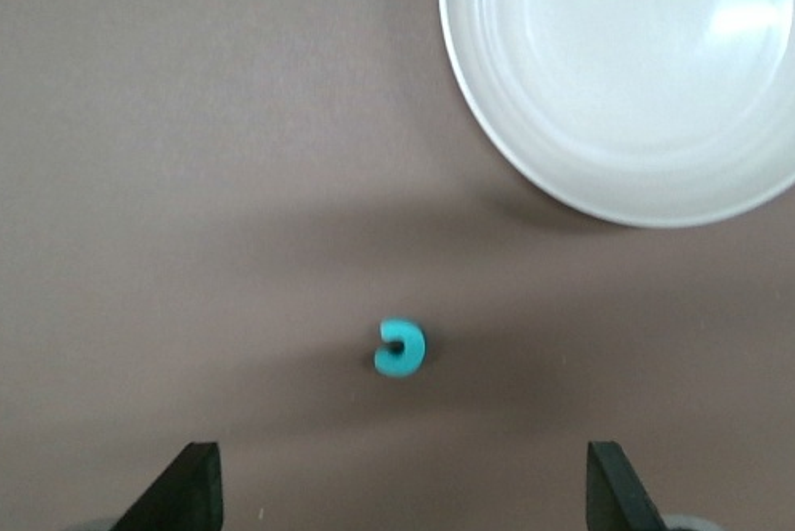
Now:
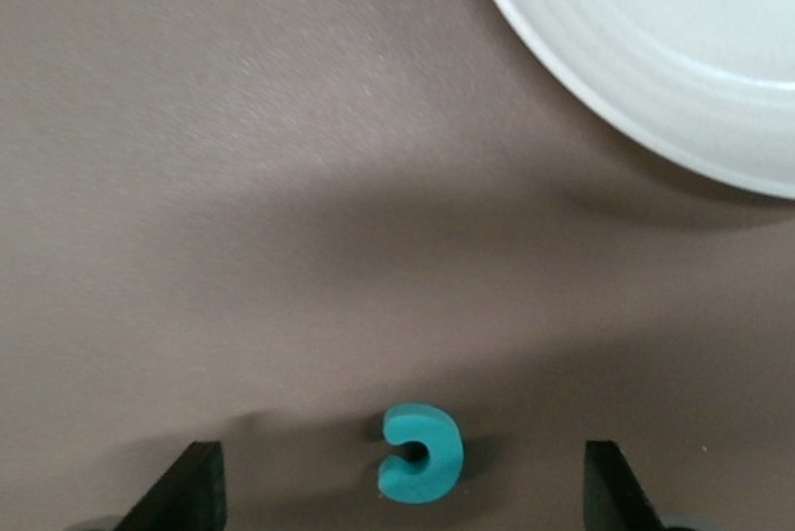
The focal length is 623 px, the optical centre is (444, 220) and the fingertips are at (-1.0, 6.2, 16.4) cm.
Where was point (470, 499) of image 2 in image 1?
[427, 377]
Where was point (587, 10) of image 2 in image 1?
[518, 104]
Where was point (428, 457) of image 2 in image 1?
[404, 350]
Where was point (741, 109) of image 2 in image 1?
[599, 169]
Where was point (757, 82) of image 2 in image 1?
[610, 153]
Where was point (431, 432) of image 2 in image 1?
[407, 336]
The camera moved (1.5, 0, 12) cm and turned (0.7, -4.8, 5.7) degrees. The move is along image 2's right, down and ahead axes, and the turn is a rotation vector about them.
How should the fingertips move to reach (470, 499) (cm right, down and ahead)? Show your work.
Same point in image 1: (427, 377)
Lens distortion: small
Corrected for the turn = (427, 377) rotated by (-0.7, 4.8, -5.7) degrees = (495, 384)
Shift in y = 384 - 499 = -115 px
Pixels from centre = 384 - 220 = 164 px
Depth = (focal length * move down - pixels from centre * move ahead) / shift = (623 * 0 - 164 * 12) / (-115) = (0 - 1968) / (-115) = -1968 / (-115) = 17.1 cm
Right of the camera = (x - centre x) * depth / focal length = (470 - 444) * 17.1 / 623 = 0.7 cm
Down from the camera = (y - centre y) * depth / focal length = (499 - 220) * 17.1 / 623 = 7.7 cm
From the fingertips = (right, down, depth) - fingertips = (0.7, 7.7, 17.1) - (-1.0, 6.2, 16.4) = (1.7, 1.5, 0.7) cm
Would closing now pinch that exact spot? maybe
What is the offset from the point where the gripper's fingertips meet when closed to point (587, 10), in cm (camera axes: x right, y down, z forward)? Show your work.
Same point in image 1: (518, 104)
Lens distortion: small
Corrected for the turn = (518, 104) rotated by (-0.7, 4.8, -5.7) degrees = (560, 101)
Shift in y = 101 - 10 = 91 px
Pixels from centre = 101 - 220 = -119 px
Depth = (focal length * move down - pixels from centre * move ahead) / shift = (623 * 0 - (-119) * 12) / 91 = (0 - (-1428)) / 91 = 1428 / 91 = 15.7 cm
Right of the camera = (x - centre x) * depth / focal length = (587 - 444) * 15.7 / 623 = 3.6 cm
Down from the camera = (y - centre y) * depth / focal length = (10 - 220) * 15.7 / 623 = -5.3 cm
From the fingertips = (right, down, depth) - fingertips = (3.6, -5.3, 15.7) - (-1.0, 6.2, 16.4) = (4.6, -11.5, -0.7) cm
Would closing now pinch that exact spot? no
